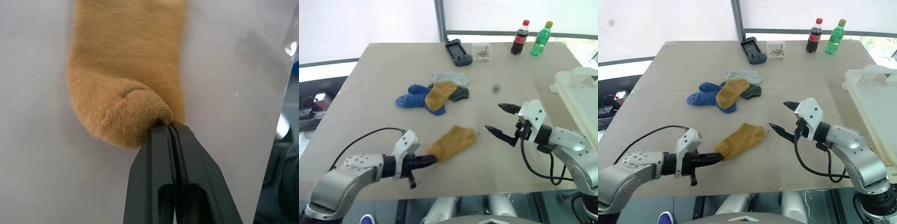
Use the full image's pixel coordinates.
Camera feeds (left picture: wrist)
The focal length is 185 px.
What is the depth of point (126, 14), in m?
0.136
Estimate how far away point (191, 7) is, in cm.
17.4
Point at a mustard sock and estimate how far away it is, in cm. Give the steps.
Pixel: (126, 70)
Edge pixels: (67, 72), (179, 74)
Size in pixels = sqrt((179 - 67)^2 + (74 - 72)^2) = 112 px
Actual size ≈ 7.4 cm
Depth = focal length * actual size / size in pixels = 185 * 7.4 / 112 = 12.2 cm
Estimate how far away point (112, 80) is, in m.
0.103
